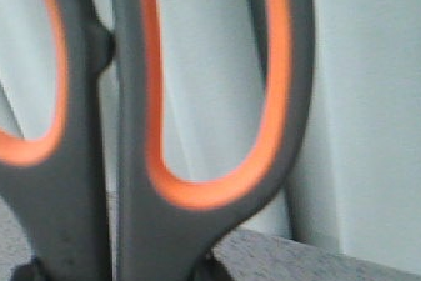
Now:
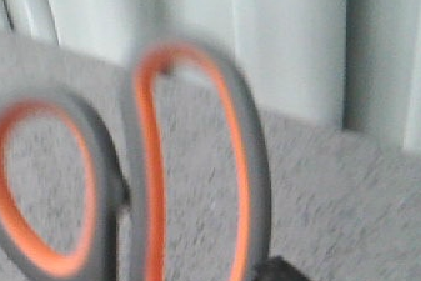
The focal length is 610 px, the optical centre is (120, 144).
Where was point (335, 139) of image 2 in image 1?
[286, 249]
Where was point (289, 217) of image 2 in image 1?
out of view
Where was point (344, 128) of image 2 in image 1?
[293, 234]
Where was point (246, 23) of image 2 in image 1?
[199, 160]
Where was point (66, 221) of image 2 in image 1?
out of view
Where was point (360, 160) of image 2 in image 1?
[308, 268]
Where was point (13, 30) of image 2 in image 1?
out of view
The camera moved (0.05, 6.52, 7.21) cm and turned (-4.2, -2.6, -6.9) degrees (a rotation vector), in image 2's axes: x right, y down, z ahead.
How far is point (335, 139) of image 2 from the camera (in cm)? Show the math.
In image 1: (286, 249)
Lens distortion: small
Without the rotation = (286, 249) rotated by (4.2, 2.6, 6.9) degrees = (303, 225)
Shift in y = 225 - 139 = 86 px
Pixels from centre = 225 - 144 = 81 px
Depth = (focal length × move down - pixels from centre × move ahead) / shift = (610 × 6.52 - 81 × 7.21) / 86 = (3977.2 - 584.01) / 86 = 3393.19 / 86 = 39.5 cm
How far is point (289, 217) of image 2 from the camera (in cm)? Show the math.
In image 1: out of view, so can't triangulate
Depth ≈ 35.0 cm
